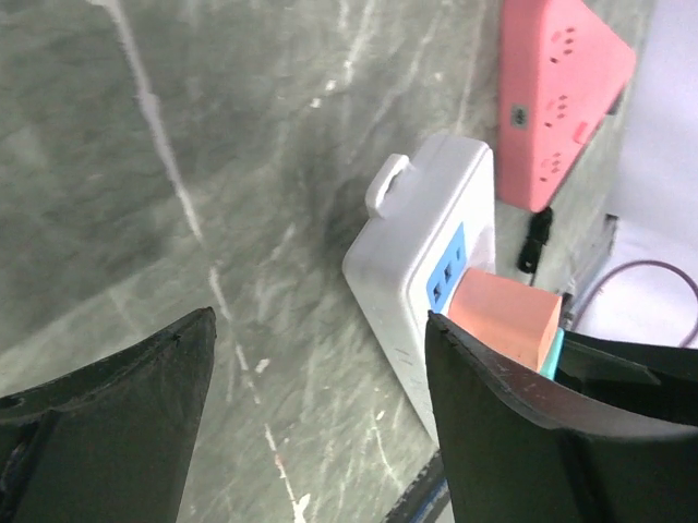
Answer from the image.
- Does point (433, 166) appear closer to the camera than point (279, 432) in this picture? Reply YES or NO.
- YES.
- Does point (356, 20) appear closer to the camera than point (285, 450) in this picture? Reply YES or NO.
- YES.
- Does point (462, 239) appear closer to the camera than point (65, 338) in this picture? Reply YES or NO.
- NO.
